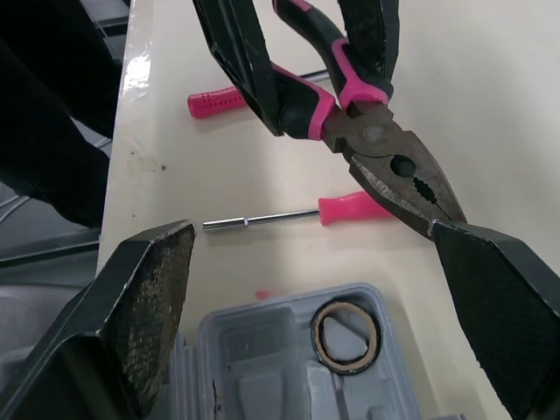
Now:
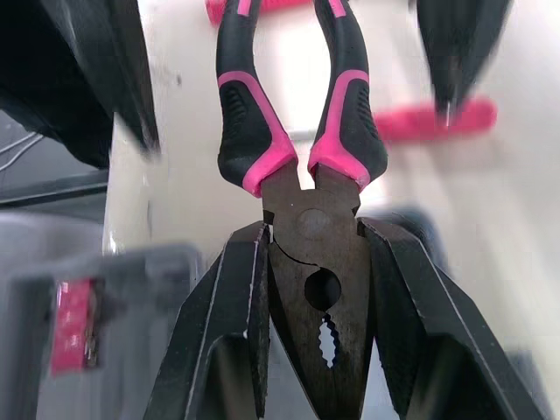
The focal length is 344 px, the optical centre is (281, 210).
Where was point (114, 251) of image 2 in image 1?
hidden
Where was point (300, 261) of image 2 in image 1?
moved
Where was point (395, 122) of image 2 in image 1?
[348, 204]
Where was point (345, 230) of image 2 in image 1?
moved
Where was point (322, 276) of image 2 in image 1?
moved
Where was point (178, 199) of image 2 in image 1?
hidden
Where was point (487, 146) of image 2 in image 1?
hidden
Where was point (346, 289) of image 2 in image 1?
moved
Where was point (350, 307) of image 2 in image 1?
moved
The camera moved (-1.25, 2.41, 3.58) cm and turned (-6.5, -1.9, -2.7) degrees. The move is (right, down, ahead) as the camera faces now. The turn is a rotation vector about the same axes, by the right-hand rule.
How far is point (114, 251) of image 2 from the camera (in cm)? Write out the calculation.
Match in image 1: hidden, so can't triangulate
Estimated depth ~ 21.2 cm
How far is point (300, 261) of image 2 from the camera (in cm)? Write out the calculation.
Match in image 1: it moved, so can't triangulate
Estimated depth ~ 8.6 cm
